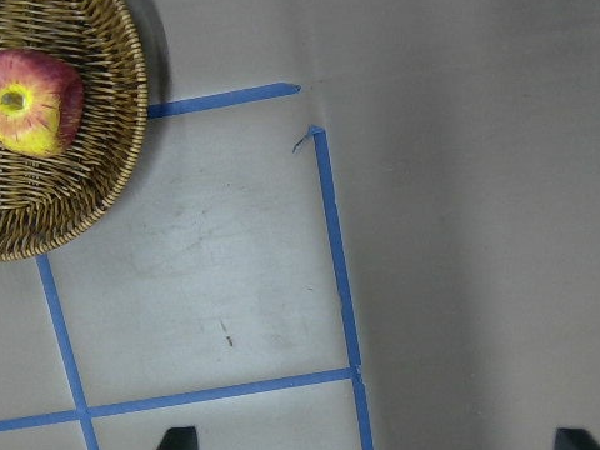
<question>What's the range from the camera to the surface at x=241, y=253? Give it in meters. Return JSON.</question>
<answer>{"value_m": 0.459}</answer>
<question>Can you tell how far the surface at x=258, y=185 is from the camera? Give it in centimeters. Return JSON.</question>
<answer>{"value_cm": 45.0}</answer>
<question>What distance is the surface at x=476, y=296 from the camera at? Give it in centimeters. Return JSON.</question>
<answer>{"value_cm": 46.0}</answer>
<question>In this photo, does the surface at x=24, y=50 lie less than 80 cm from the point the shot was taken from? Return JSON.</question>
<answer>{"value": true}</answer>
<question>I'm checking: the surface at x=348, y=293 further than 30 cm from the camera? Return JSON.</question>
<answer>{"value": true}</answer>
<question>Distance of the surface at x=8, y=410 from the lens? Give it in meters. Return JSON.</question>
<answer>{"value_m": 0.485}</answer>
